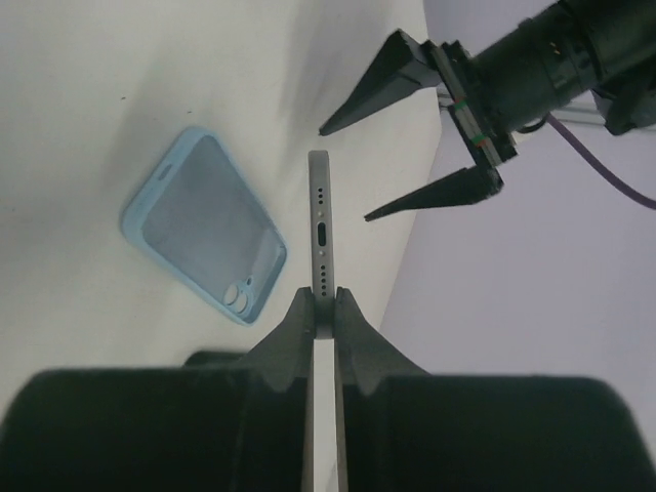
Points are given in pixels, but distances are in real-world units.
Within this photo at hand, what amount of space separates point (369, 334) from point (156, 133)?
0.164 m

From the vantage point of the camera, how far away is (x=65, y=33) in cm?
15.4

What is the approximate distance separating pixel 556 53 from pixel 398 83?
0.091 m

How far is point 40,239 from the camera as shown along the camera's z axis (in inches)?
6.50

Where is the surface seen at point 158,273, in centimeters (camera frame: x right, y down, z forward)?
(-9.7, 1.2, 22.7)

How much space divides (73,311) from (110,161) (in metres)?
0.072

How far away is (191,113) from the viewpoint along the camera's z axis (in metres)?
0.218

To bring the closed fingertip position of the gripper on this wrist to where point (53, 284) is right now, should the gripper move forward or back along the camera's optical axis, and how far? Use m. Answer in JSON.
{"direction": "forward", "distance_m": 0.025}

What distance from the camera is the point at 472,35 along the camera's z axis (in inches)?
24.61

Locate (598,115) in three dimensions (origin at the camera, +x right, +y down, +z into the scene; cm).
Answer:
(46.2, -23.4, 68.0)

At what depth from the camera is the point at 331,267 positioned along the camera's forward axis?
5.44 inches

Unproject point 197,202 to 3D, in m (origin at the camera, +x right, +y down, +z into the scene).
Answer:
(-0.078, -0.029, 0.236)

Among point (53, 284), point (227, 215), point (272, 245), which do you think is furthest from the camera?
point (272, 245)

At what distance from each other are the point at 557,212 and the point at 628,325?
208mm

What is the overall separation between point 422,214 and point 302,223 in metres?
0.462

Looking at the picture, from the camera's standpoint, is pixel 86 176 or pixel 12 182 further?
pixel 86 176

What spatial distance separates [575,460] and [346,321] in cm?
8.1

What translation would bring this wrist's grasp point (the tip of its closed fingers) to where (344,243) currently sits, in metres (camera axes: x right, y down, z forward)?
(0.020, -0.027, 0.320)

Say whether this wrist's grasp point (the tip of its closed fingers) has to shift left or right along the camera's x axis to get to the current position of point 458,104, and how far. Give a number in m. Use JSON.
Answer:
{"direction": "right", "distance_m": 0.078}

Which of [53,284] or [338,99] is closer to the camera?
[53,284]

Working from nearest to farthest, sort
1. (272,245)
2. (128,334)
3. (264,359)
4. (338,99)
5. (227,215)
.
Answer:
(264,359) < (128,334) < (227,215) < (272,245) < (338,99)

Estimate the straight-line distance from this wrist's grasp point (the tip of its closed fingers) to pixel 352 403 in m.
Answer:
0.106

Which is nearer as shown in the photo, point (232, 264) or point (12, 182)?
point (12, 182)

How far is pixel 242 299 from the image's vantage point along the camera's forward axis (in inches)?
12.11

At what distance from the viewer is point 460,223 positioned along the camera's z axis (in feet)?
2.441

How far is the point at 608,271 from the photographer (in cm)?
63.4

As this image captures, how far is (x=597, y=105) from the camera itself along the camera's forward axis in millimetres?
279
